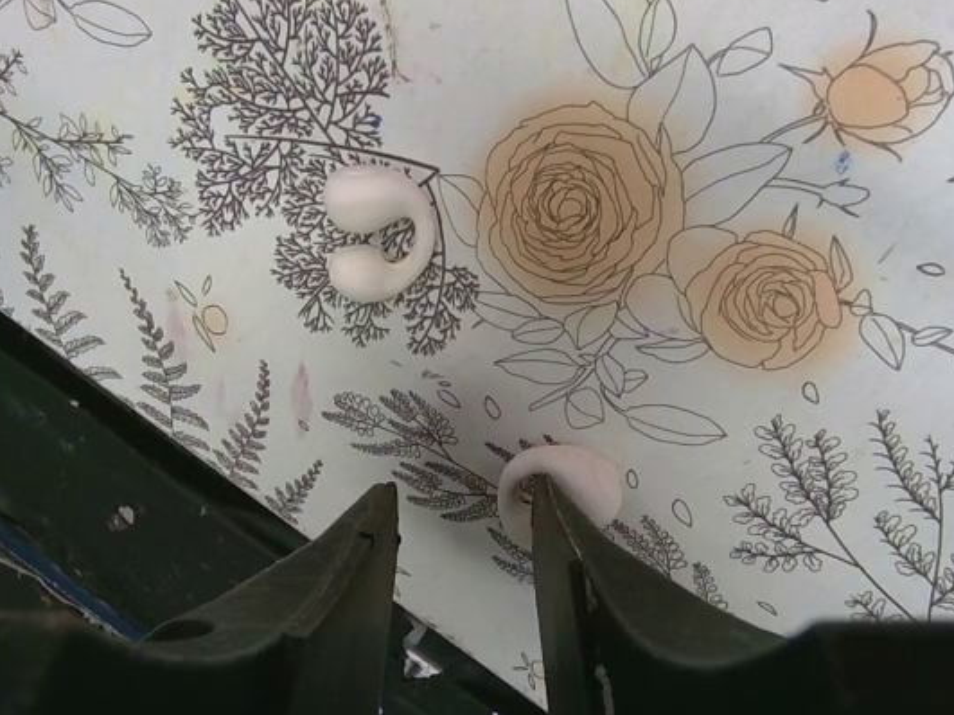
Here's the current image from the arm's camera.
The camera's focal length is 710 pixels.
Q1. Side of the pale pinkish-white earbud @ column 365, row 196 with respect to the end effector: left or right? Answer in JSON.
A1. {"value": "left"}

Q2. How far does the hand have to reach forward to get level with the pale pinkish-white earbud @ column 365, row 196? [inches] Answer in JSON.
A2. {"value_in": 1.5}

